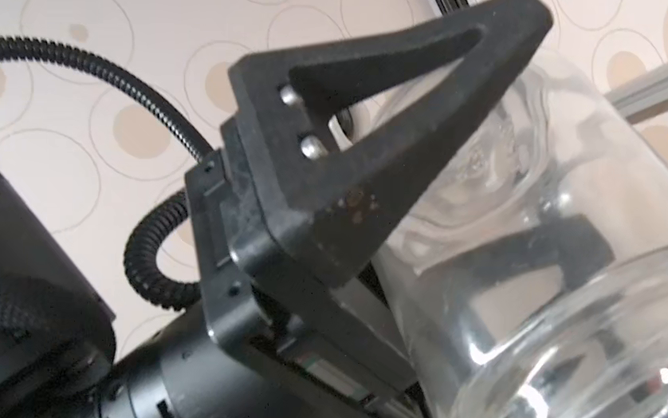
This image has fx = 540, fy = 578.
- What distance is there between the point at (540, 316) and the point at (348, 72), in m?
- 0.077 m
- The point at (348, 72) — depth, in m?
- 0.146 m
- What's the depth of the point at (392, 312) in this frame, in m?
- 0.143 m
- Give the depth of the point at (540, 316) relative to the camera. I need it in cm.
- 10.4 cm
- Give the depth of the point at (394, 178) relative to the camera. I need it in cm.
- 11.4 cm
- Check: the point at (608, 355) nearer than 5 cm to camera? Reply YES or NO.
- NO
